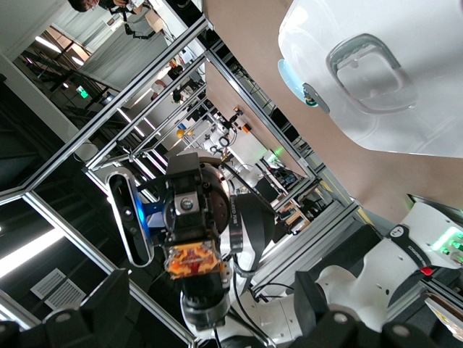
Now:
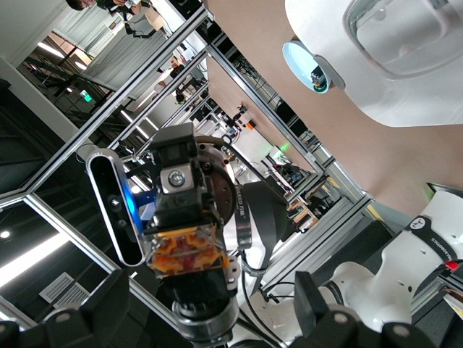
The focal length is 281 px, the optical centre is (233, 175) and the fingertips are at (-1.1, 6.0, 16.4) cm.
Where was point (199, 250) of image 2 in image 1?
[203, 258]
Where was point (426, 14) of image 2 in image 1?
[387, 70]
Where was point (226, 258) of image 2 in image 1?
[222, 264]
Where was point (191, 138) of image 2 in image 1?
[197, 169]
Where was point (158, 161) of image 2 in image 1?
[172, 188]
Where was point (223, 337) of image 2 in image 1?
[217, 323]
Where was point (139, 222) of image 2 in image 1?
[147, 229]
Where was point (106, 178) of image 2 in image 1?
[122, 192]
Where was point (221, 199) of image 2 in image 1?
[218, 213]
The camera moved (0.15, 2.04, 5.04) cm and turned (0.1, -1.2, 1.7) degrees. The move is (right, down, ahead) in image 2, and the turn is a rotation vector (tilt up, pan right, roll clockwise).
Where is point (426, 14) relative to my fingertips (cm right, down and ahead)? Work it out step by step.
In image 1: (387, 70)
Lens distortion: small
Without the rotation = (387, 70) rotated by (-0.1, 1.2, -1.7) degrees = (391, 65)
Parallax in y = 65 - 14 = 51 px
Pixels from centre = 65 - 175 = -110 px
Depth = (focal length × move down - pixels from centre × move ahead) / parallax = (281 × 2.04 - (-110) × 5.04) / 51 = (573.24 - (-554.4)) / 51 = 1127.64 / 51 = 22.1 cm
Right of the camera ≈ 15.3 cm
Down from the camera ≈ -12.8 cm
From the fingertips = (right, down, depth) - fingertips = (15.3, -12.8, 22.1) - (-1.1, 6.0, 16.4) = (16.4, -18.8, 5.7) cm
Between the fingers? no
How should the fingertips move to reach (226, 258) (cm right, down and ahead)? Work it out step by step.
In image 1: (222, 264)
Lens distortion: small
Without the rotation = (222, 264) rotated by (-0.1, 1.2, -1.7) degrees = (231, 265)
Parallax in y = 265 - 258 = 7 px, too small to triangulate
Depth ≈ 18.6 cm
Right of the camera = (x - centre x) × depth / focal length = (226 - 233) × 18.6 / 281 = -0.5 cm
Down from the camera = (y - centre y) × depth / focal length = (258 - 175) × 18.6 / 281 = 5.5 cm
From the fingertips = (right, down, depth) - fingertips = (-0.5, 5.5, 18.6) - (-1.1, 6.0, 16.4) = (0.6, -0.5, 2.2) cm
Between the fingers? no
